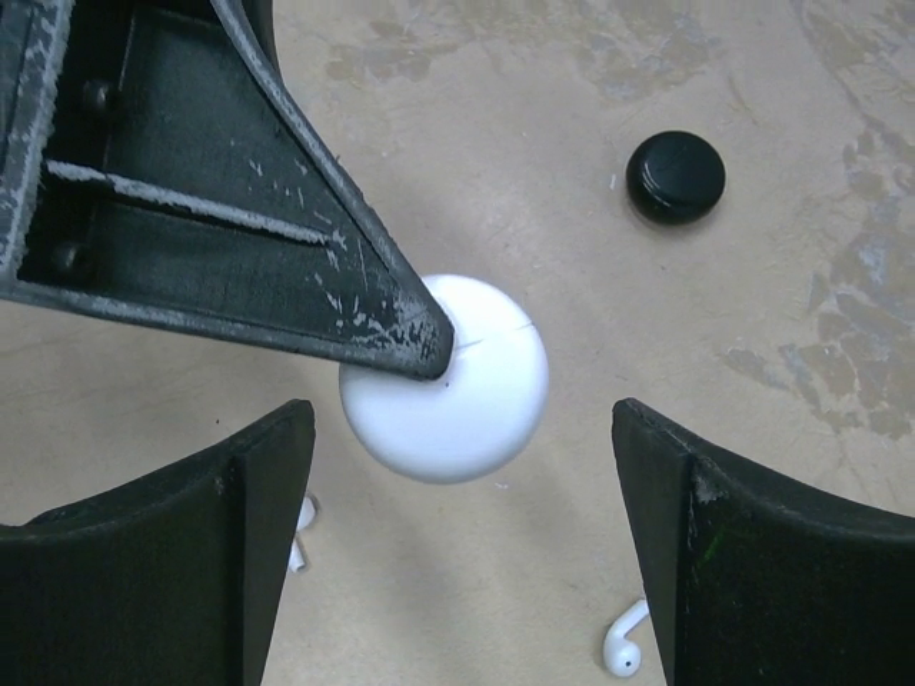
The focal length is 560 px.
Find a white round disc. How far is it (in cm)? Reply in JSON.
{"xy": [449, 429], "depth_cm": 12.3}
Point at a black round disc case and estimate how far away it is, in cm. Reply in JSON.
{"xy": [675, 172], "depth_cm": 27.7}
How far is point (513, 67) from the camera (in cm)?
31.4
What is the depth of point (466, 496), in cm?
25.9
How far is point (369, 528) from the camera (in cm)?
25.5
